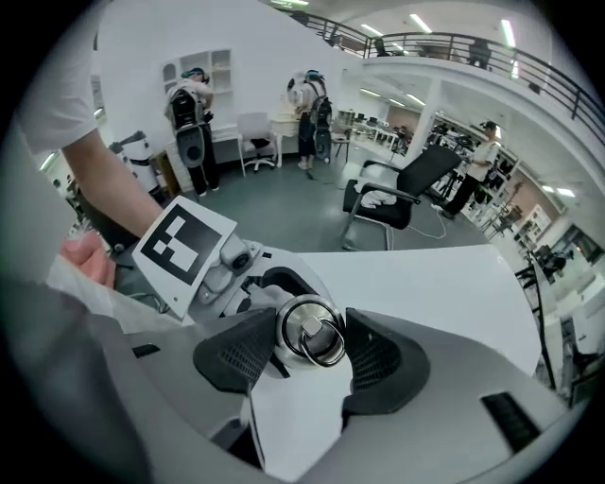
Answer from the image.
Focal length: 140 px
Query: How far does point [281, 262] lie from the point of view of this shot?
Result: That's 6 inches.
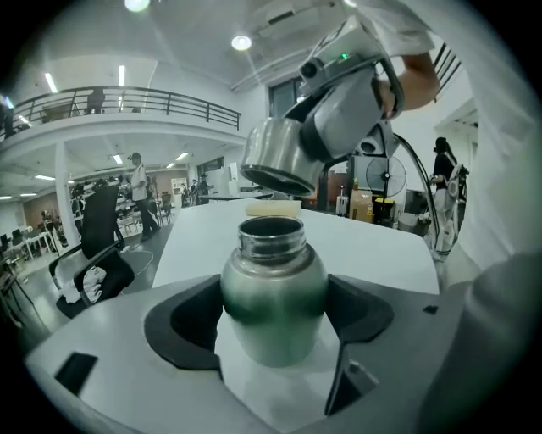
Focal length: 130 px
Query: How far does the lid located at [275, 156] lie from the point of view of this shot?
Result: That's 2 inches.
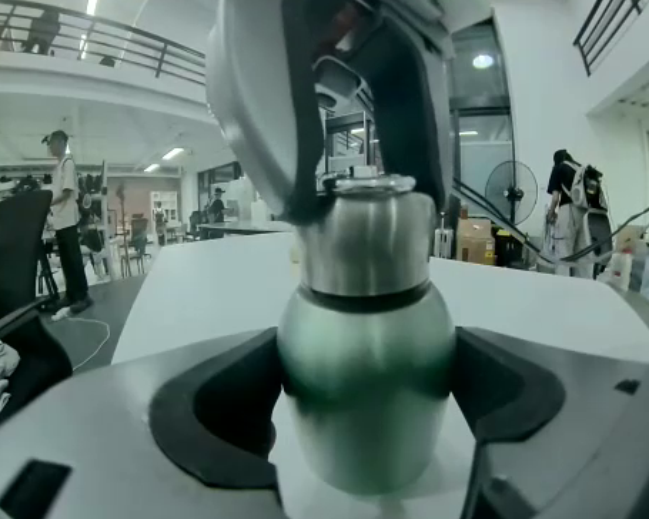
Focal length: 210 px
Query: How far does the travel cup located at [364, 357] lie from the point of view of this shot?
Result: That's 3 inches.
